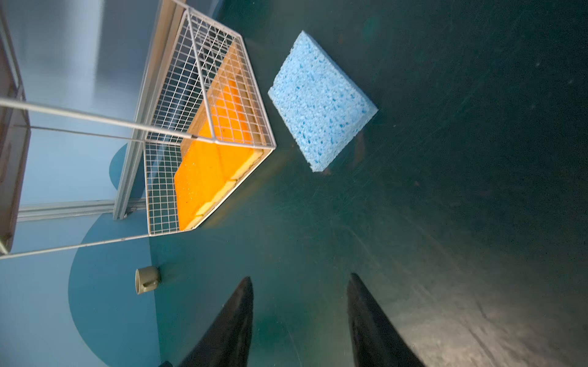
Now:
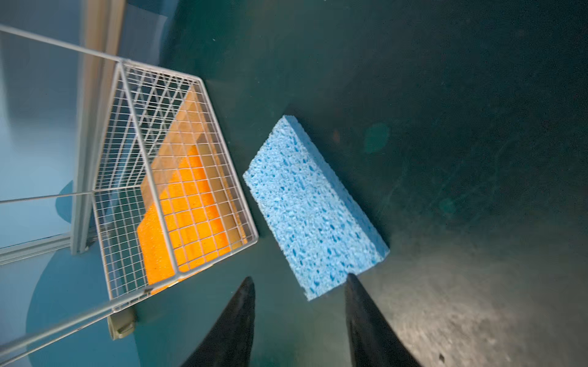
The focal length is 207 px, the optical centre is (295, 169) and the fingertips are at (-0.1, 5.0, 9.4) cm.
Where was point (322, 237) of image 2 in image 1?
[326, 112]
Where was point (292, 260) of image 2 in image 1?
[302, 143]
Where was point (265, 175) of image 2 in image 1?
[285, 84]
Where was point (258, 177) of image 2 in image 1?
[280, 87]
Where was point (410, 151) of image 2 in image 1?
[394, 25]
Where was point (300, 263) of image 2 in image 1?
[308, 142]
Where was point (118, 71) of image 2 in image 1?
[185, 13]
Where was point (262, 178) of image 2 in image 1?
[283, 86]
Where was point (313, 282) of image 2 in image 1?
[317, 153]
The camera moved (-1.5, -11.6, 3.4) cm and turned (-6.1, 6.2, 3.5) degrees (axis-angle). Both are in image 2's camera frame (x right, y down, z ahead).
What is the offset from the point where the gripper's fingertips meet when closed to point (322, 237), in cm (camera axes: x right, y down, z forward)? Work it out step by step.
In image 1: (326, 112)
Lens distortion: small
Without the rotation = (326, 112) rotated by (6.1, -6.2, -3.5) degrees = (300, 87)
Parallax in y = 87 − 237 = -150 px
Pixels from centre = 87 − 169 = -82 px
Depth = (focal length × move down − pixels from centre × move ahead) / parallax = (207 × (-11.6) − (-82) × 3.4) / (-150) = (-2401.2 − (-278.8)) / (-150) = -2122.4 / (-150) = 14.1 cm
Right of the camera ≈ 1.9 cm
Down from the camera ≈ 4.4 cm
From the fingertips = (right, down, depth) − fingertips = (1.9, 4.4, 14.1) − (-0.1, 5.0, 9.4) = (2.0, -0.6, 4.7) cm
Between the fingers? no
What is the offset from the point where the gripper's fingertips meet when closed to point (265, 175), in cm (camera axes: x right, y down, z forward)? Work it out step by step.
In image 1: (285, 84)
Lens distortion: small
Without the rotation = (285, 84) rotated by (6.1, -6.2, -3.5) degrees = (255, 57)
Parallax in y = 57 − 175 = -118 px
Pixels from centre = 57 − 169 = -112 px
Depth = (focal length × move down − pixels from centre × move ahead) / parallax = (207 × (-11.6) − (-112) × 3.4) / (-118) = (-2401.2 − (-380.8)) / (-118) = -2020.4 / (-118) = 17.1 cm
Right of the camera = (x − centre x) × depth / focal length = (265 − 295) × 17.1 / 207 = -2.5 cm
Down from the camera = (y − centre y) × depth / focal length = (175 − 169) × 17.1 / 207 = 0.5 cm
From the fingertips = (right, down, depth) − fingertips = (-2.5, 0.5, 17.1) − (-0.1, 5.0, 9.4) = (-2.4, -4.5, 7.7) cm
Between the fingers? no
